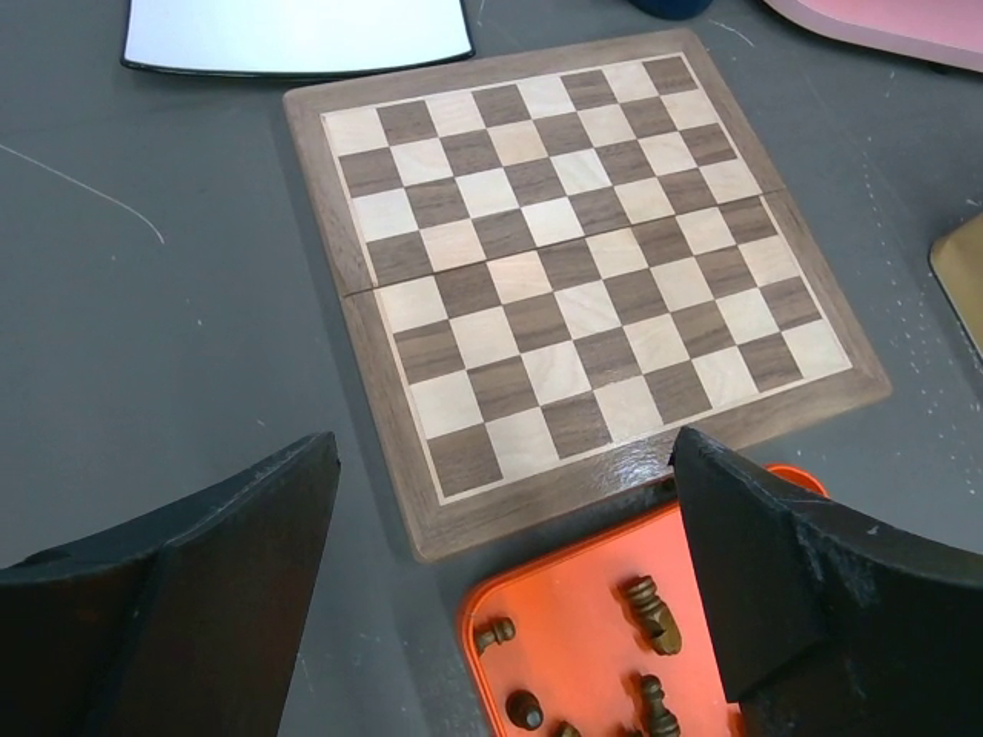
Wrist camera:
<question>For the gripper to line itself up with the board at (581, 272), does it need to move left or right?</question>
<answer>right</answer>
<question>Relative to the gripper, is the orange tray at (578, 651) on the right or the left in this photo?</question>
<answer>right</answer>
<question>Does 10 centimeters of forward motion undershoot the board at (581, 272), in terms of where the gripper's fingertips end up?</question>
<answer>yes</answer>
<question>Ignoring horizontal offset, is the board at (581, 272) down or up from the orange tray at (578, 651) in the frame?</question>
<answer>up</answer>
